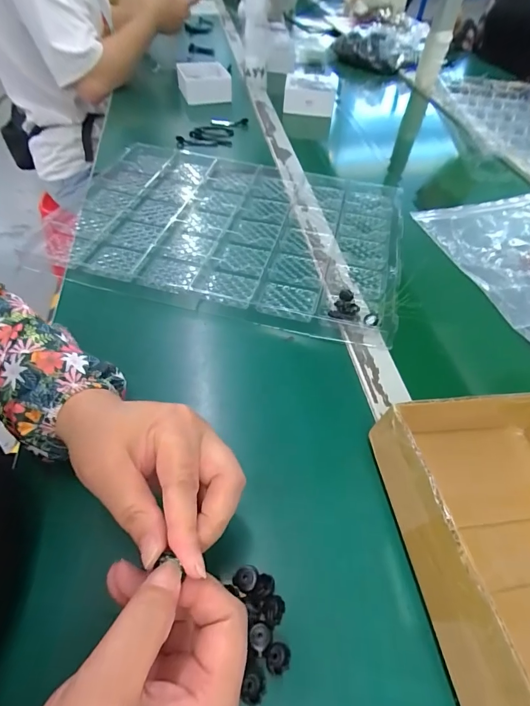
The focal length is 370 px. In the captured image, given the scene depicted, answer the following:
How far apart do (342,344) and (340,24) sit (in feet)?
7.717

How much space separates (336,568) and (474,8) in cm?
217.8

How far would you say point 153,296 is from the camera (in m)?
0.414

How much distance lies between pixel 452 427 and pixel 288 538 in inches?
6.64

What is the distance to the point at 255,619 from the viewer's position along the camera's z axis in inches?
8.98

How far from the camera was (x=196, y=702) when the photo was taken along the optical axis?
13.8 cm

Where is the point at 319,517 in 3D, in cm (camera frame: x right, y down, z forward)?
(4.3, 13.0, 28.9)

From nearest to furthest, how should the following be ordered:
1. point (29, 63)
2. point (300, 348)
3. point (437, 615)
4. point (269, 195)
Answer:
point (437, 615) < point (300, 348) < point (269, 195) < point (29, 63)

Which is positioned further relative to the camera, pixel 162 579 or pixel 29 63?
pixel 29 63

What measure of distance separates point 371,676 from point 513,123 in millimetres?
1107

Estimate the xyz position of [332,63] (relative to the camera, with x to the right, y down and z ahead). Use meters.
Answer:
(0.233, -0.993, 1.251)

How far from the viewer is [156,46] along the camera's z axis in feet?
3.706

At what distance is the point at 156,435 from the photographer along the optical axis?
0.192 m

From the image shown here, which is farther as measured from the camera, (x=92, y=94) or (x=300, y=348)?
(x=92, y=94)

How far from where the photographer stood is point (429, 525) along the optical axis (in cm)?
22.9

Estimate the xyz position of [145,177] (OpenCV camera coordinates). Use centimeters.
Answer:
(-18.8, -27.7, 57.6)

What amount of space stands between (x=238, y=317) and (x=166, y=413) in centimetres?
21.4

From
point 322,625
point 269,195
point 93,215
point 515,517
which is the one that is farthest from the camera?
point 269,195

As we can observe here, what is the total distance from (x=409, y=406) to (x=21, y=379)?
0.277 meters

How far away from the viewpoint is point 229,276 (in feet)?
1.452

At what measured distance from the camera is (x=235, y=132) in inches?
28.36

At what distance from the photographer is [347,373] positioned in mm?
365

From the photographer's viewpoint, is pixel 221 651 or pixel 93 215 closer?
pixel 221 651
